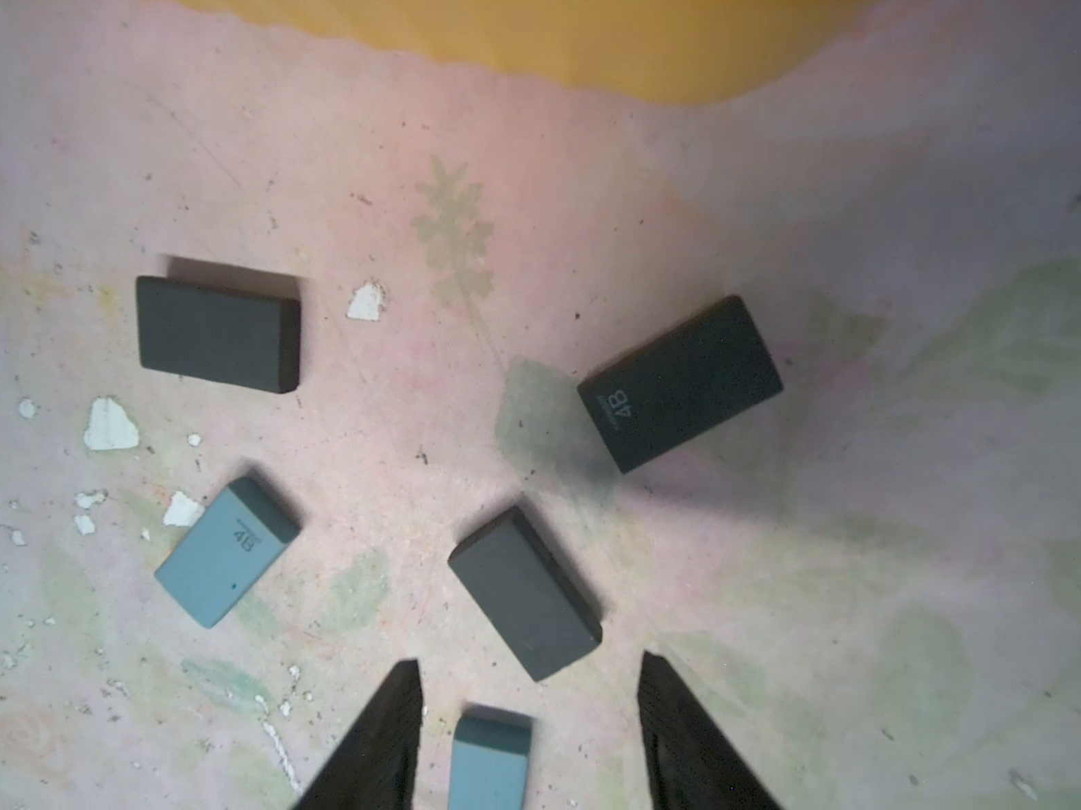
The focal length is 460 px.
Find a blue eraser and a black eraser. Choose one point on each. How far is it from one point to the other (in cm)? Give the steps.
Blue eraser: pixel (490, 760), depth ≈ 14.7 cm
Black eraser: pixel (524, 602), depth ≈ 13.4 cm
Offset in the image plane ≈ 5.3 cm
Depth offset = 14.7 - 13.4 = 1.3 cm
Straight-line distance = √(offset in the image plane² + depth offset²) = √(5.3² + 1.3²) = 5.5 cm
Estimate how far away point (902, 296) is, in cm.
11.3
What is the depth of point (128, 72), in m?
0.130
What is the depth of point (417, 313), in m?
0.131
